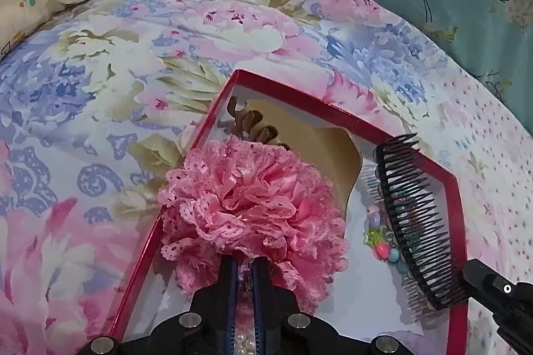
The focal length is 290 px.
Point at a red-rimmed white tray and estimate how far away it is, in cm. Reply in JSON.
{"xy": [367, 304], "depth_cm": 16.4}
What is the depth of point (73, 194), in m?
0.144
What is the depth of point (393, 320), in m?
0.162
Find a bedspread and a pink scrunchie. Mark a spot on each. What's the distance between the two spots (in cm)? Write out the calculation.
Bedspread: pixel (21, 205), depth ≈ 13.2 cm
Pink scrunchie: pixel (248, 201), depth ≈ 11.8 cm
Offset in the image plane ≈ 13.3 cm
Depth offset = 13.2 − 11.8 = 1.4 cm
Distance = √(offset in the image plane² + depth offset²) = √(13.3² + 1.4²) = 13.4 cm
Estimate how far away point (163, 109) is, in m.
0.190
